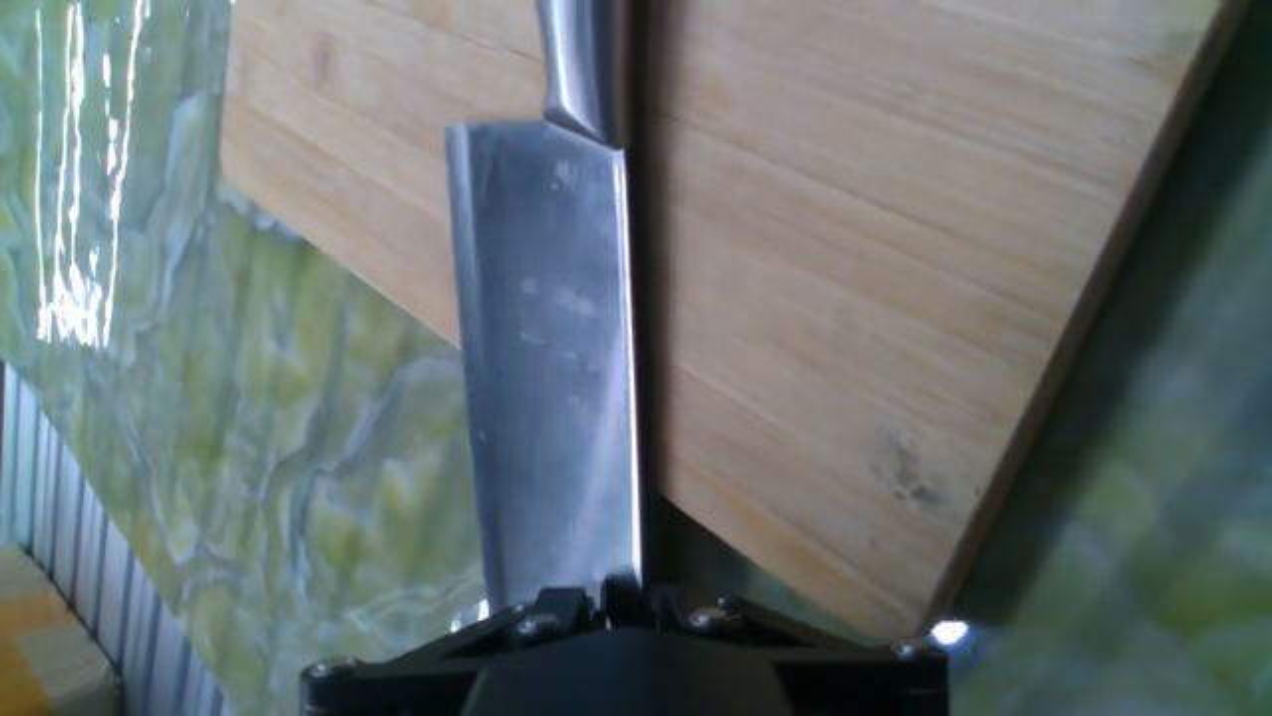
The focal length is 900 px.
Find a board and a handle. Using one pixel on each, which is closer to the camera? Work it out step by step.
Board: at (911, 150), depth ≈ 19.1 cm
Handle: at (581, 82), depth ≈ 21.6 cm
Depths: 19.1 < 21.6
Answer: board
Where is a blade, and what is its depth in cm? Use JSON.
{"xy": [537, 178], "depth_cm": 22.6}
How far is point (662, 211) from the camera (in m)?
0.23
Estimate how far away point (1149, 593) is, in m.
0.19
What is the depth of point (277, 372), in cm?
41.5
